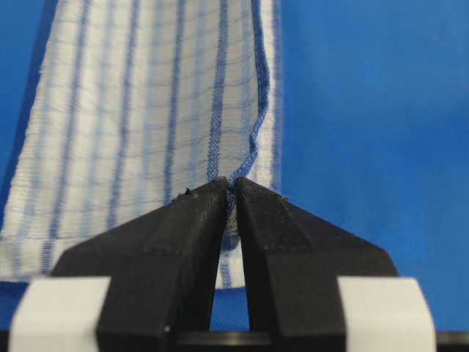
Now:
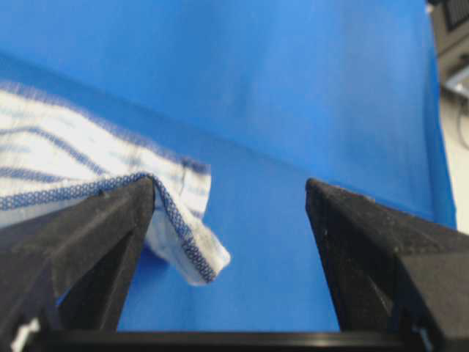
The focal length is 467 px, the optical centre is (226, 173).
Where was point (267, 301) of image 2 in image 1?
[345, 48]
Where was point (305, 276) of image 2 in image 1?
[373, 34]
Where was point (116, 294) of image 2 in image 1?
on the gripper
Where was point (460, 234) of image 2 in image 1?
on the gripper
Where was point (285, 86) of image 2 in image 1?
out of view
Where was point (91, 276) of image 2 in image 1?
on the gripper
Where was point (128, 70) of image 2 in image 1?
out of view
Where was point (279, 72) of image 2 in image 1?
out of view
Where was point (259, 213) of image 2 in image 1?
out of view
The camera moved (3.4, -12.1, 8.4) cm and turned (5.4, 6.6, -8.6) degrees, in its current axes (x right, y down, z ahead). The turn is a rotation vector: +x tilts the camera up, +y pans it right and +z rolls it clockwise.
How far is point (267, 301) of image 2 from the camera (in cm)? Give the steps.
Same point in image 1: (345, 48)
Lens distortion: small
Corrected for the turn = (345, 48) rotated by (-5.4, -6.6, 8.6) degrees = (301, 111)
Shift in y = 111 - 301 = -190 px
Pixels from centre = 111 - 173 = -62 px
Depth = (focal length · move down - pixels from centre · move ahead) / shift = (467 · (-12.1) - (-62) · 8.4) / (-190) = (-5650.7 - (-520.8)) / (-190) = -5129.9 / (-190) = 27.0 cm
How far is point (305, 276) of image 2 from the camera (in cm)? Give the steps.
Same point in image 1: (373, 34)
Lens distortion: small
Corrected for the turn = (373, 34) rotated by (-5.4, -6.6, 8.6) degrees = (328, 102)
Shift in y = 102 - 276 = -174 px
Pixels from centre = 102 - 173 = -71 px
Depth = (focal length · move down - pixels from centre · move ahead) / shift = (467 · (-12.1) - (-71) · 8.4) / (-174) = (-5650.7 - (-596.4)) / (-174) = -5054.3 / (-174) = 29.0 cm
